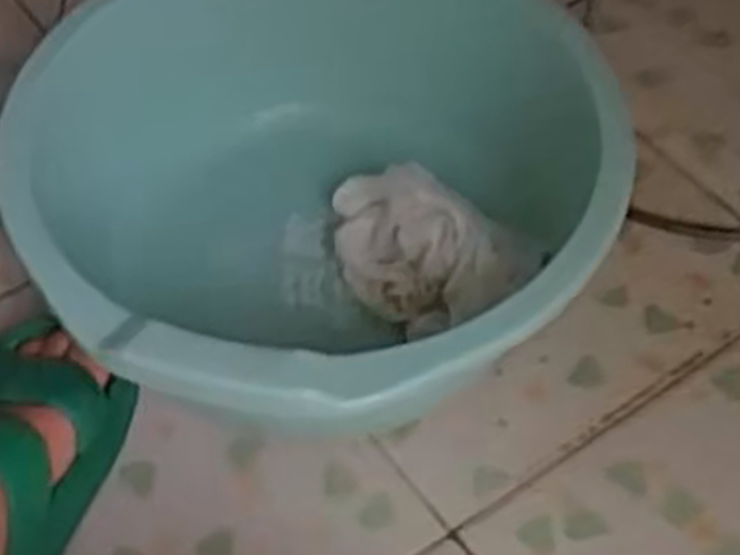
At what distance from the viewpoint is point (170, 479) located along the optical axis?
30.33 inches

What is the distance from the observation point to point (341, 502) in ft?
2.533

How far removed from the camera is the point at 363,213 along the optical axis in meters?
0.852

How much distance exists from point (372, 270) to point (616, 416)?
0.175m

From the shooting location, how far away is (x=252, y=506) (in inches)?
30.22

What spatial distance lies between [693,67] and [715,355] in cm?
26.6

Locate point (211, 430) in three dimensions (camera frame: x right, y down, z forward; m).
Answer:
(-0.095, 0.091, 0.788)

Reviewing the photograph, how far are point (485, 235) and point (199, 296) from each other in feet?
0.666

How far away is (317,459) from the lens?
78.8 cm

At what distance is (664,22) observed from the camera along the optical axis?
3.332 feet

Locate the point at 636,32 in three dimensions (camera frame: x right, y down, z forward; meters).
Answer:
(0.207, -0.191, 1.009)

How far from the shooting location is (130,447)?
76.9 centimetres

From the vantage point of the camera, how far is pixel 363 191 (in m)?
0.858

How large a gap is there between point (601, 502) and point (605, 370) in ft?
0.301

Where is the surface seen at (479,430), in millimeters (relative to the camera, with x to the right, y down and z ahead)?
(65, 91, 800)

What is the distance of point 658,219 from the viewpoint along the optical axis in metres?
0.903

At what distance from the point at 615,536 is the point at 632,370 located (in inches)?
4.50
